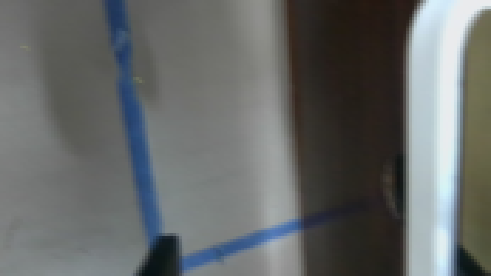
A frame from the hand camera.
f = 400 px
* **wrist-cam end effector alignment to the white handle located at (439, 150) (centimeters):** right: 4, then up: 5
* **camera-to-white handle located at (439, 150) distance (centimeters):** 11
